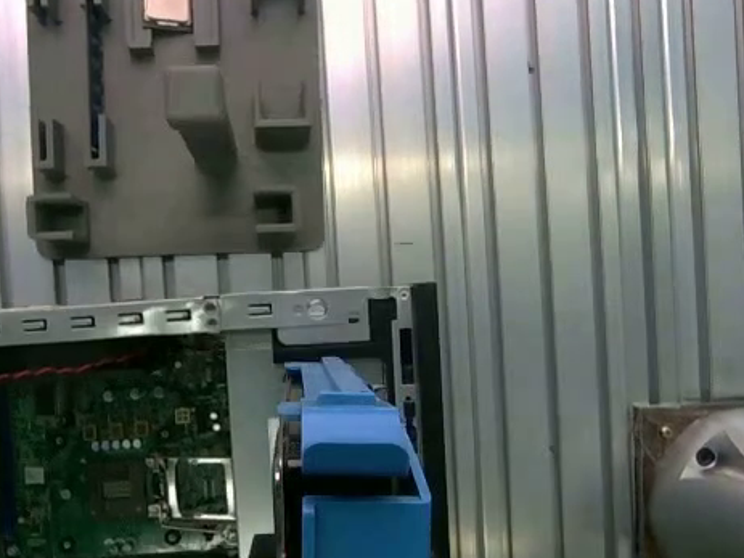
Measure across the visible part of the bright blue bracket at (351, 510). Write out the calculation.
Physical span ≈ 2.1 cm
Edges: (303, 515), (430, 504)
Span in the image = √((430 - 303)² + (515 - 504)²) = 127 px
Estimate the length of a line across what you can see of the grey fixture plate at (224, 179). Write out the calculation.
Physical span ≈ 20.7 cm
Edges: (31, 101), (319, 94)
Span in the image = √((319 - 31)² + (101 - 94)²) = 288 px
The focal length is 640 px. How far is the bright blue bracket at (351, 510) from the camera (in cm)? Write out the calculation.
Depth = focal length · physical span / span in the image = 640 · 2.1 / 127 = 10.6 cm
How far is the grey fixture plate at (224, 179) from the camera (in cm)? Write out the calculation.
Depth = focal length · physical span / span in the image = 640 · 20.7 / 288 = 46.0 cm
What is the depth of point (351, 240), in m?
0.472
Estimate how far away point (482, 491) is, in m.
0.478
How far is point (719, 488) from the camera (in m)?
0.423
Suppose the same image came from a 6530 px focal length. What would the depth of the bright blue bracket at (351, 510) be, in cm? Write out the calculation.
Depth = focal length · physical span / span in the image = 6530 · 2.1 / 127 = 108.0 cm
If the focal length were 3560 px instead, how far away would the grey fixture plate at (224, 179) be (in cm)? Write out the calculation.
Depth = focal length · physical span / span in the image = 3560 · 20.7 / 288 = 255.9 cm
